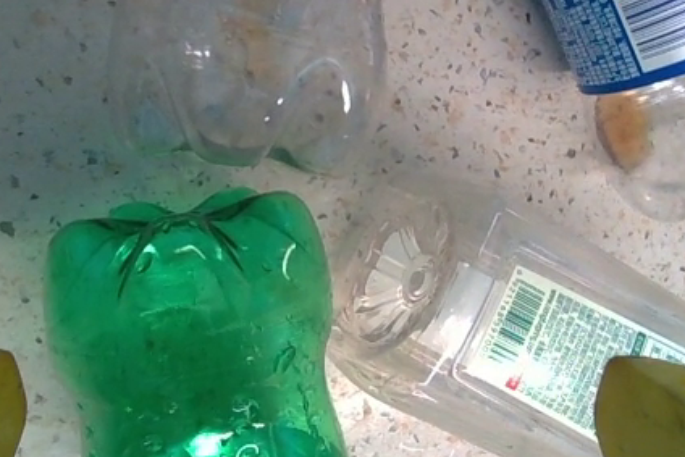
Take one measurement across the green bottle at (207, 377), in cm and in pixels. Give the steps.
Real size ≈ 5.1 cm
Edge pixels: (75, 393), (324, 363)
Size in the image = sqrt((324 - 75)^2 + (393 - 363)^2) = 251 px
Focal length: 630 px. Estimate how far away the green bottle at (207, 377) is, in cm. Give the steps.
Depth = focal length * real size / size in the image = 630 * 5.1 / 251 = 12.8 cm
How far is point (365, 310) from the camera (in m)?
0.164
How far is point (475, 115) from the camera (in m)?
0.201
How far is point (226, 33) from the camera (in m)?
0.127
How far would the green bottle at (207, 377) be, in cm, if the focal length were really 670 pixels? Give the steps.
Depth = focal length * real size / size in the image = 670 * 5.1 / 251 = 13.6 cm
